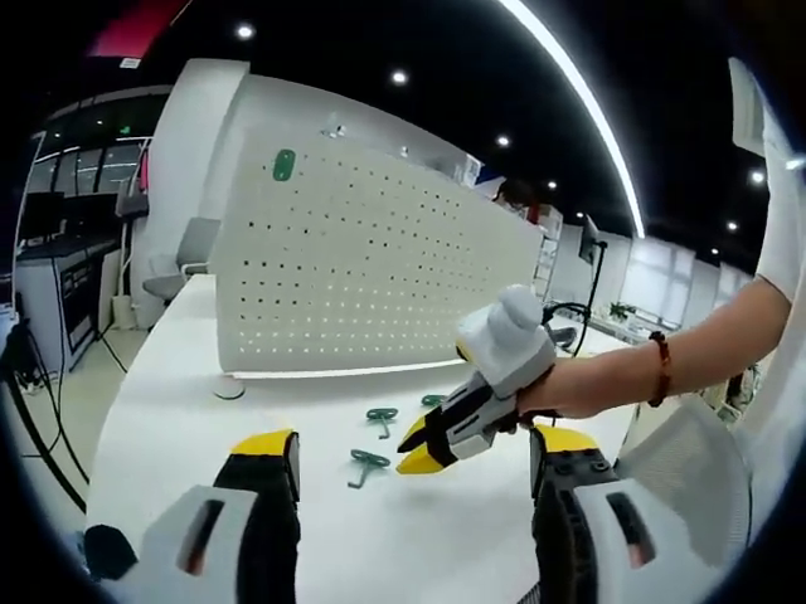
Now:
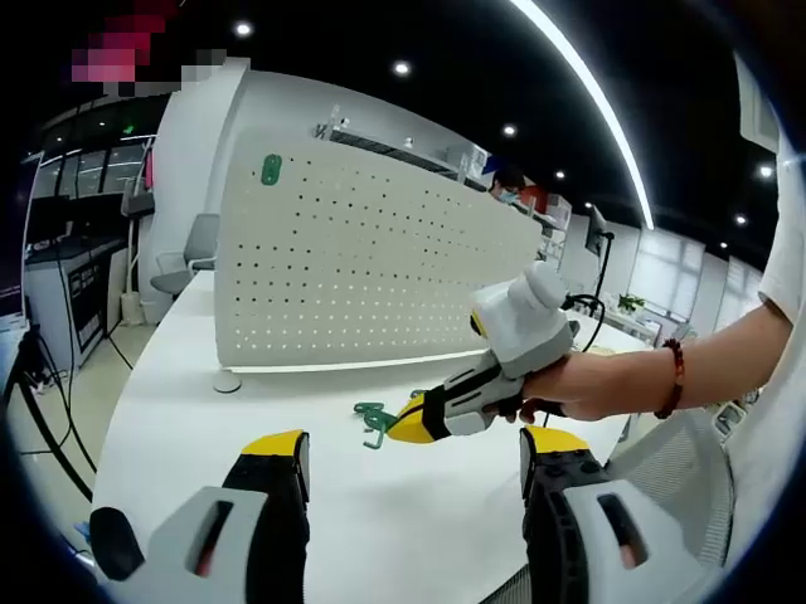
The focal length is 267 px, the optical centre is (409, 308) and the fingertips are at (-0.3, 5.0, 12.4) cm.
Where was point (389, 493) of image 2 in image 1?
[401, 501]
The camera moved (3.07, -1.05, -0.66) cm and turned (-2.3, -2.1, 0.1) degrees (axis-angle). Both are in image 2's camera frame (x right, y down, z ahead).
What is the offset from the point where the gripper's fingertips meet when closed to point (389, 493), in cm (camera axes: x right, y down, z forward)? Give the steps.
In image 1: (401, 501)
Lens distortion: too large to triangulate
Depth by eye ≈ 23.6 cm
Right of the camera ≈ -2.2 cm
Down from the camera ≈ 20.0 cm
Offset = (right, down, depth) - fingertips = (-2.2, 20.0, 23.6) - (-0.3, 5.0, 12.4) = (-1.9, 15.0, 11.2) cm
Would closing now pinch that exact spot? no
